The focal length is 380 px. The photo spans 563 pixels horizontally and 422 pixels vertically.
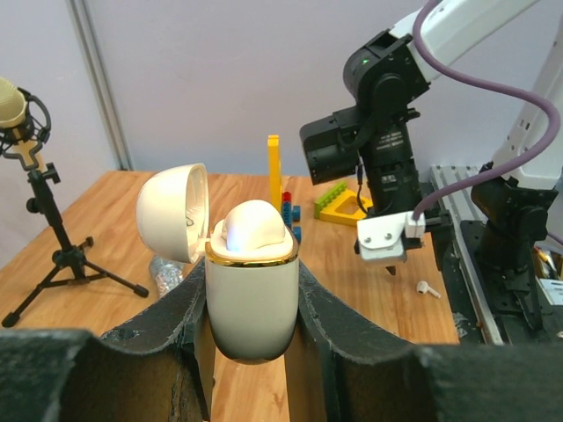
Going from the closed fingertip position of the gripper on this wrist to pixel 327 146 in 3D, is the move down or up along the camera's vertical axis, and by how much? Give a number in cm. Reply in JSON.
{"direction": "up", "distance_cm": 9.1}

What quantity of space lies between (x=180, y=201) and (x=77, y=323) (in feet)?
1.718

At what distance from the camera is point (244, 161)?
89.9 centimetres

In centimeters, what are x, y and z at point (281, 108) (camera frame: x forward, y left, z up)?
(81.7, 0.3, 21.9)

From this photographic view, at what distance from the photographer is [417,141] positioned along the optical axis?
819 millimetres

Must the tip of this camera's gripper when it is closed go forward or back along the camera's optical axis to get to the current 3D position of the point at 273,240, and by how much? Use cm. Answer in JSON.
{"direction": "back", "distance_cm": 6.1}

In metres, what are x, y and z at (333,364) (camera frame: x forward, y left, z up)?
(0.057, -0.008, -0.023)

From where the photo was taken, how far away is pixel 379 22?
0.703m

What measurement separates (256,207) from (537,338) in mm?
512

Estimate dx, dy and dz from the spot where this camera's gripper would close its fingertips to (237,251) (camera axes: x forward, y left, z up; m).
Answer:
(-0.065, -0.001, 0.010)

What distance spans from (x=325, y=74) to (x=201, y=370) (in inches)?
29.94

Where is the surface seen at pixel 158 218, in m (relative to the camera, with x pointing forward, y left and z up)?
(0.079, 0.026, -0.002)

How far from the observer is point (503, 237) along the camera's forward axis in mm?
525

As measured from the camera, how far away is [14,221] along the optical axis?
2.075 ft

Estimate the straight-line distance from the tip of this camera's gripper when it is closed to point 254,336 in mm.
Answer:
66

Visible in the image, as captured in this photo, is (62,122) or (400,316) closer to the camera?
(400,316)

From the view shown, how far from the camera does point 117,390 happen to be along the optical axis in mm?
39

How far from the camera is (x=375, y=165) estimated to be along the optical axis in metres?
0.438

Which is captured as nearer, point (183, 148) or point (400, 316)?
point (400, 316)

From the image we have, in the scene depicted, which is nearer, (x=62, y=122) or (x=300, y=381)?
(x=300, y=381)

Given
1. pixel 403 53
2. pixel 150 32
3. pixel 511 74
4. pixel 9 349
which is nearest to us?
pixel 9 349

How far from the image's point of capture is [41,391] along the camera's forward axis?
0.030 meters

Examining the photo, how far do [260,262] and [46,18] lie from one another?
83.4 centimetres

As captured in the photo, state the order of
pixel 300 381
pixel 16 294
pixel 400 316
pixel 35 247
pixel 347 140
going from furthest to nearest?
1. pixel 35 247
2. pixel 16 294
3. pixel 400 316
4. pixel 347 140
5. pixel 300 381

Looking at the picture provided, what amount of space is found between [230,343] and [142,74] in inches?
33.81

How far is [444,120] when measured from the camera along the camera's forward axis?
78.6cm

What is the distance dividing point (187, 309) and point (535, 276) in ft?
1.896
